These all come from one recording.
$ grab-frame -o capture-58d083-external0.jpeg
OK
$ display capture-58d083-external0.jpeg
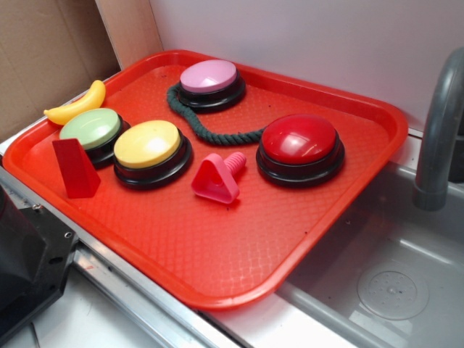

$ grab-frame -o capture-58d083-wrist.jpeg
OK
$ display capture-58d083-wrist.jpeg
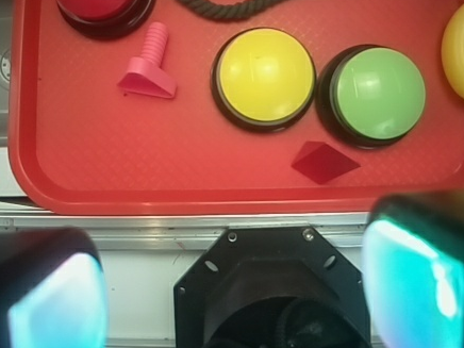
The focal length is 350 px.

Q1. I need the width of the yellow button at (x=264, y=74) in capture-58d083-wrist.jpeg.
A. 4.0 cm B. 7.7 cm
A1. B.

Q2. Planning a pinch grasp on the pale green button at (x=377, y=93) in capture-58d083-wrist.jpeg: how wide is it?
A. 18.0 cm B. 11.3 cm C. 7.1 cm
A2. C.

